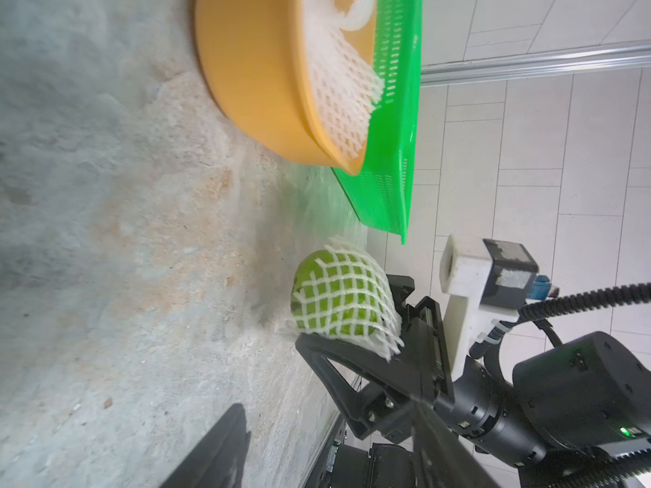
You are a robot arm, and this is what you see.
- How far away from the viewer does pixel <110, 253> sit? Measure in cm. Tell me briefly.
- Pixel <110, 253> sits 10.9 cm from the camera.
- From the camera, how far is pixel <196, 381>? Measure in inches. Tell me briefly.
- Looking through the camera, pixel <196, 381> is about 6.2 in away.
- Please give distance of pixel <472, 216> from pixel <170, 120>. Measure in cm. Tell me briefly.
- The segment joining pixel <472, 216> and pixel <170, 120> has a length of 68.3 cm.
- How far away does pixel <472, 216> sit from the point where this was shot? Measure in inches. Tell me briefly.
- The camera sees pixel <472, 216> at a depth of 26.0 in.
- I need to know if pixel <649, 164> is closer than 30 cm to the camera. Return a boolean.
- false
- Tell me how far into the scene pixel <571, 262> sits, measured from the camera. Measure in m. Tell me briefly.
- The camera sees pixel <571, 262> at a depth of 0.592 m.
